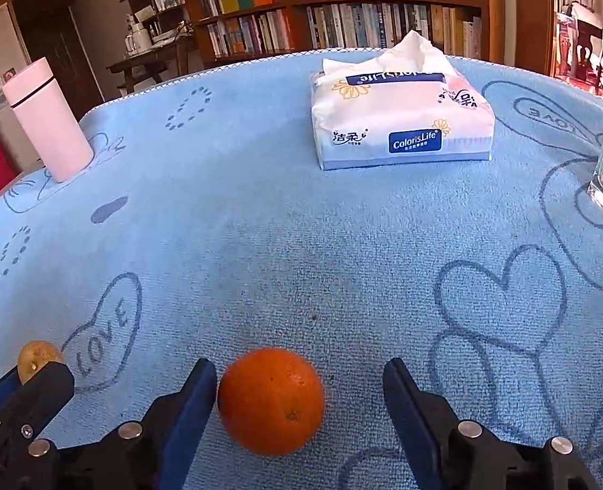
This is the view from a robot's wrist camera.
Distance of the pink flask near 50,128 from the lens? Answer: roughly 290 millimetres
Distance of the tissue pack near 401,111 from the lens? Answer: roughly 196 millimetres
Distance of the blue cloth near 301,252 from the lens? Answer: roughly 176 millimetres
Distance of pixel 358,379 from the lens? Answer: roughly 125 millimetres
